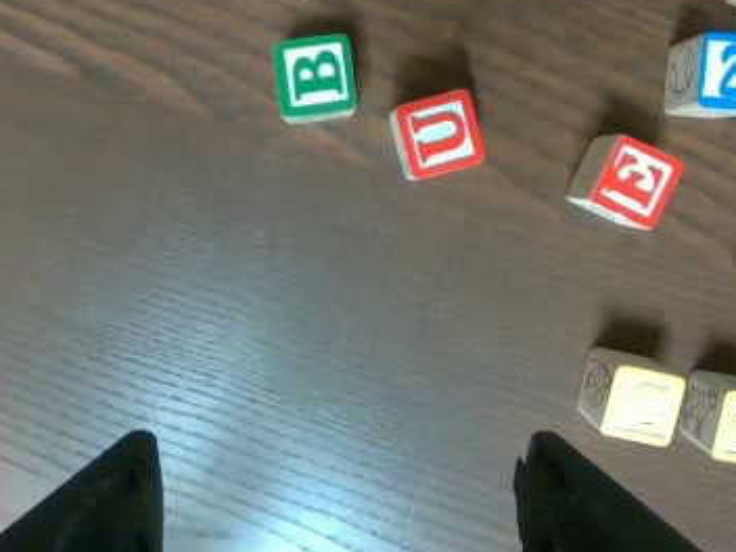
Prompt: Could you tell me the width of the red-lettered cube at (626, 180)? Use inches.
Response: Approximately 1.5 inches.

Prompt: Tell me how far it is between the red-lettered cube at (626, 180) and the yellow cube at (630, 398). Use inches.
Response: Approximately 3.5 inches.

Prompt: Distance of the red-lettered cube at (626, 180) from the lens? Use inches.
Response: Approximately 10.7 inches.

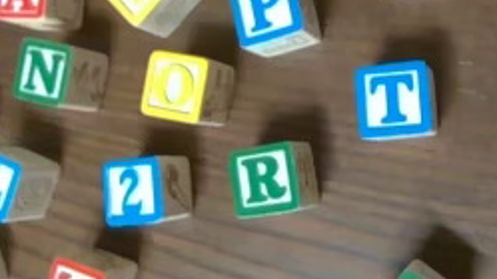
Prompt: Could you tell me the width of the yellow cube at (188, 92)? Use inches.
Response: Approximately 1.5 inches.

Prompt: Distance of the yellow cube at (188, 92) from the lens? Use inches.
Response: Approximately 11.5 inches.

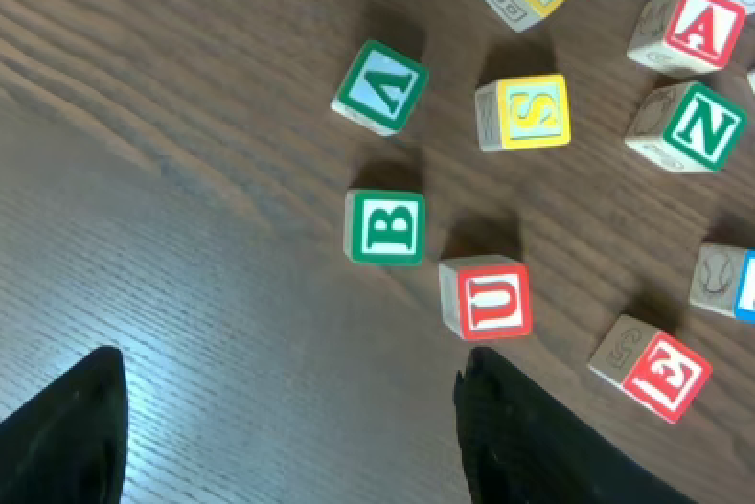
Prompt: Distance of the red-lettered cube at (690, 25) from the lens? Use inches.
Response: Approximately 10.4 inches.

